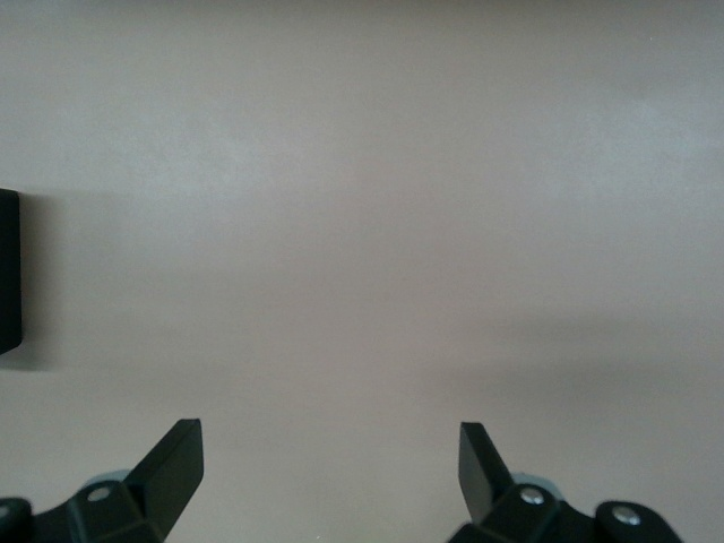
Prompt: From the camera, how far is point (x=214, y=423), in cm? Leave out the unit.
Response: 62.1

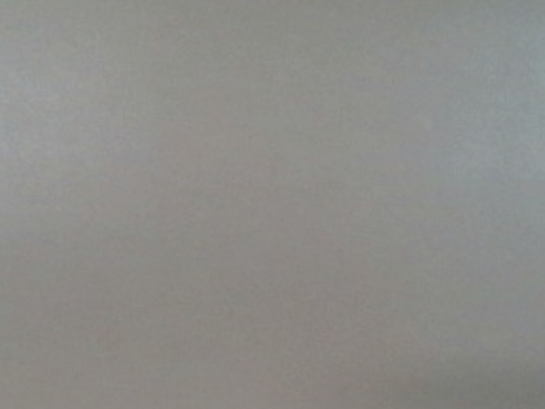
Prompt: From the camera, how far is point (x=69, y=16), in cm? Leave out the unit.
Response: 56.6

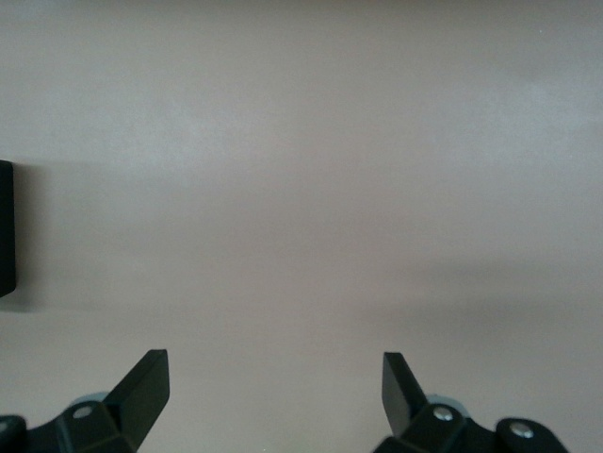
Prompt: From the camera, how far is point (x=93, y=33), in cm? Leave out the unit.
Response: 55.8

